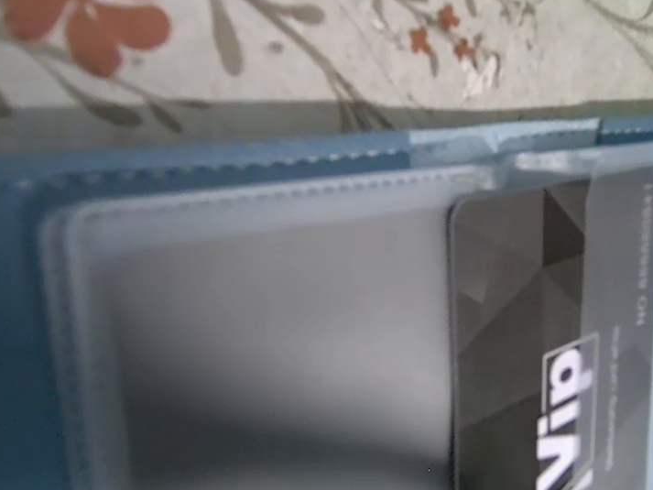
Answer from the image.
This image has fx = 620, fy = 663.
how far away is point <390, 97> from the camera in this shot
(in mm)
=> around 92 millimetres
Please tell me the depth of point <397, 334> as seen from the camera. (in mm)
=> around 87 millimetres
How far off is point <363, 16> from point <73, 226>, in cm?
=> around 4.6 centimetres
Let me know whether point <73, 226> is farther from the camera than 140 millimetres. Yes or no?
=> no
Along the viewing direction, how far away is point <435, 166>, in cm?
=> around 8.7 centimetres
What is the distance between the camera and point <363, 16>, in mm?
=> around 89 millimetres
